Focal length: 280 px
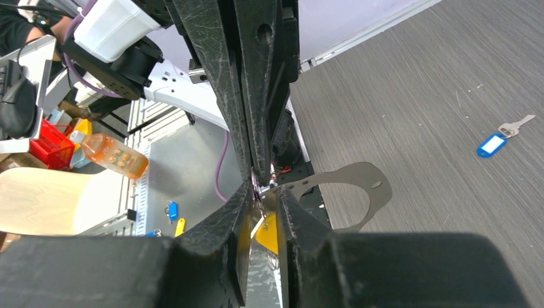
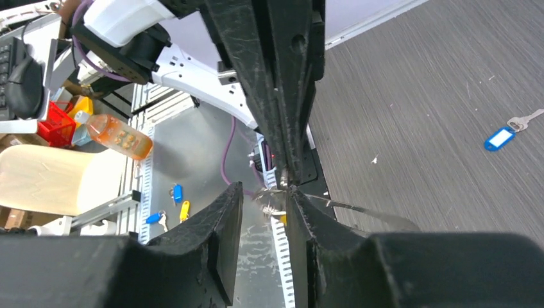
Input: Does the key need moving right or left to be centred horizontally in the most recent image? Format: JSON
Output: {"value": "left"}
